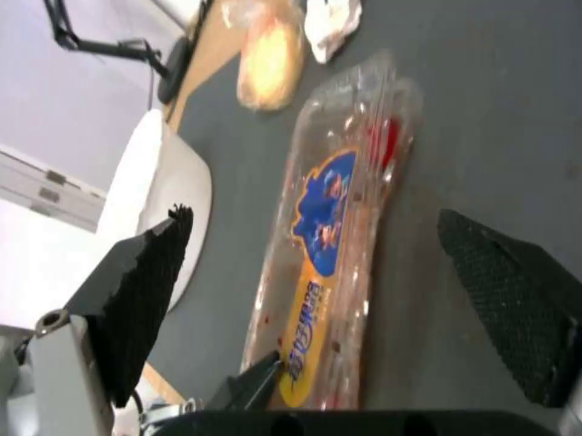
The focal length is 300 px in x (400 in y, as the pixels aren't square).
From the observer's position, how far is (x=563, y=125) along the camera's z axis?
15.1 centimetres

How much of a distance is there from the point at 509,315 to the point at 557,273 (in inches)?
0.56

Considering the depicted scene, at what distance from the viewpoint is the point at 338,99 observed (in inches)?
9.28

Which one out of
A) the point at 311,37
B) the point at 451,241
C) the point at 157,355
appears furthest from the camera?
the point at 157,355

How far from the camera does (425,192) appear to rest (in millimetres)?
195

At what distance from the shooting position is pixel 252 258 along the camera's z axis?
0.32 m

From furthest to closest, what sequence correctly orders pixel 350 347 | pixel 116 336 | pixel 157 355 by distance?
pixel 157 355
pixel 350 347
pixel 116 336

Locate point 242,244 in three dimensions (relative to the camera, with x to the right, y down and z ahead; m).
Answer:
(-0.057, 0.022, 0.338)

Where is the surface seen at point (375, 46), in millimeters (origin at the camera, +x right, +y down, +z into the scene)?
(76, -116, 264)

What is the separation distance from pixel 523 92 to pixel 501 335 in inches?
5.31

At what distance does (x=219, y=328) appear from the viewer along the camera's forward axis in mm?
327

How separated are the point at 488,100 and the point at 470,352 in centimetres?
11.5

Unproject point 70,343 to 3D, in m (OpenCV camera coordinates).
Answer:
(-0.048, 0.020, 0.063)

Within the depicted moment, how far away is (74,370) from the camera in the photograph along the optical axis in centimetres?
6.0

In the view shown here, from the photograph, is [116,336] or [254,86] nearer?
[116,336]

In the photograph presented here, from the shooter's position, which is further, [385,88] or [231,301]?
[231,301]

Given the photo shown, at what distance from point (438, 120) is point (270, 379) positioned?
0.17 m

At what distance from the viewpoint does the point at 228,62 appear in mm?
525

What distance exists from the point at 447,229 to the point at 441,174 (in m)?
0.09

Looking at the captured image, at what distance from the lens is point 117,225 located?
1.548 feet

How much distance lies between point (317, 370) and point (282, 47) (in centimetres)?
24.9

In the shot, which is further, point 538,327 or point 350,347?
point 350,347

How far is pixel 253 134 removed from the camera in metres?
0.38
